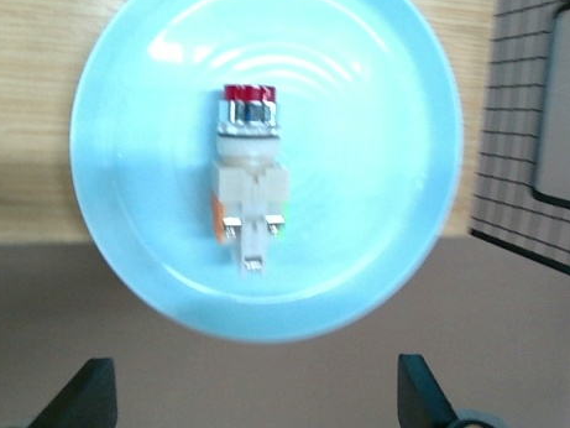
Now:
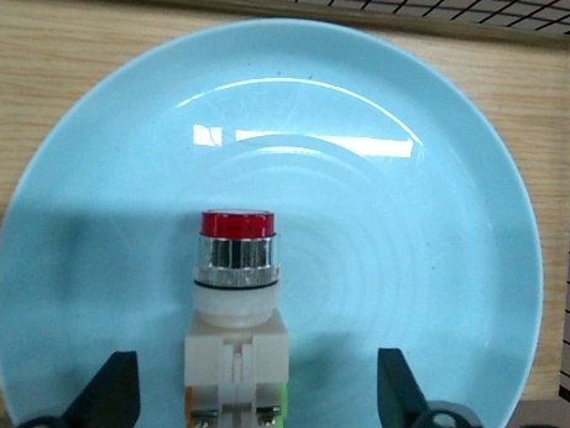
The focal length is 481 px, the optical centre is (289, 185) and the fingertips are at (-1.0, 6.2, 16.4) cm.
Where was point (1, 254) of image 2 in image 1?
[77, 116]
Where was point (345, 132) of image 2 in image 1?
[325, 32]
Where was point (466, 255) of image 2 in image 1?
[409, 128]
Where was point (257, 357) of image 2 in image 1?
[268, 184]
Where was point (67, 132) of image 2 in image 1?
[120, 25]
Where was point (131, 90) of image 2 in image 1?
out of view
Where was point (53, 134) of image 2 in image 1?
[110, 25]
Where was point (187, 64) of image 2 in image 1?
out of view
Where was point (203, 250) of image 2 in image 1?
[225, 111]
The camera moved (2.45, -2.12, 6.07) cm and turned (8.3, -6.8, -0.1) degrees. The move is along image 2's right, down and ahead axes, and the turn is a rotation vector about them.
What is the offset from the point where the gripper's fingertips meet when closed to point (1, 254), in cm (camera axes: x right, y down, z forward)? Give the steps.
In image 1: (77, 116)
Lens distortion: small
With the camera's turn undone = (77, 116) rotated by (-8.3, 6.8, 0.1) degrees = (144, 187)
Parallax in x = 144 - 1 = 143 px
Pixels from centre = 144 - 289 = -145 px
Depth = (focal length · move right - pixels from centre · move ahead) / parallax = (481 · 2.45 - (-145) · 6.07) / 143 = (1178.45 - (-880.15)) / 143 = 2058.6 / 143 = 14.4 cm
Right of the camera = (x - centre x) · depth / focal length = (1 - 289) · 14.4 / 481 = -8.6 cm
Down from the camera = (y - centre y) · depth / focal length = (254 - 185) · 14.4 / 481 = 2.1 cm
From the fingertips = (right, down, depth) - fingertips = (-8.6, 2.1, 14.4) - (-1.0, 6.2, 16.4) = (-7.6, -4.1, -2.0) cm
Is that point where the fingertips would close? no
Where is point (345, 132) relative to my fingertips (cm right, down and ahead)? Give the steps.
In image 1: (325, 32)
Lens distortion: small
With the camera's turn undone = (325, 32) rotated by (-8.3, 6.8, 0.1) degrees = (381, 104)
Parallax in x = 381 - 345 = 36 px
Pixels from centre = 381 - 289 = 92 px
Depth = (focal length · move right - pixels from centre · move ahead) / parallax = (481 · 2.45 - 92 · 6.07) / 36 = (1178.45 - 558.44) / 36 = 620.01 / 36 = 17.2 cm
Right of the camera = (x - centre x) · depth / focal length = (345 - 289) · 17.2 / 481 = 2.0 cm
Down from the camera = (y - centre y) · depth / focal length = (132 - 185) · 17.2 / 481 = -1.9 cm
From the fingertips = (right, down, depth) - fingertips = (2.0, -1.9, 17.2) - (-1.0, 6.2, 16.4) = (3.0, -8.1, 0.8) cm
Is that point where the fingertips would close? no
